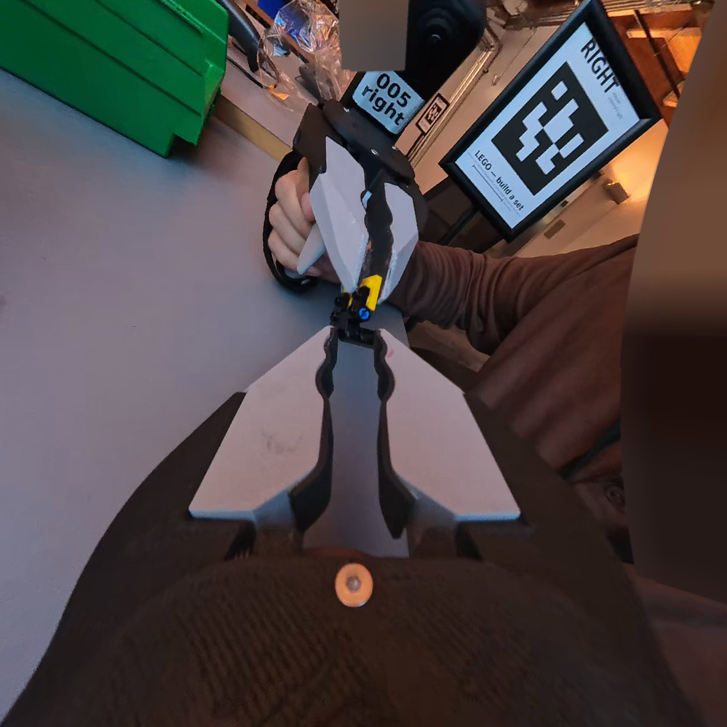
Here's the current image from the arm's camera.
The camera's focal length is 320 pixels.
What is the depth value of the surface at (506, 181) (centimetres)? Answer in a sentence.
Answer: The estimated depth of the surface at (506, 181) from the camera is 67.5 cm.
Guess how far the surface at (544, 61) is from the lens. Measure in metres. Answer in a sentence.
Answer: The surface at (544, 61) lies at roughly 0.557 m from the camera.
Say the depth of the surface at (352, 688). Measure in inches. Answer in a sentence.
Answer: Measured from the camera, the surface at (352, 688) is 1.6 in away.
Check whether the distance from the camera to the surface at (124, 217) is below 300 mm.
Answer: yes
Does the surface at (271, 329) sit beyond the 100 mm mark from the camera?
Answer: yes
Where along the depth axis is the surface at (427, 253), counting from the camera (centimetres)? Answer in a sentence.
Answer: From the viewpoint of this photo, the surface at (427, 253) is 37.6 cm away.
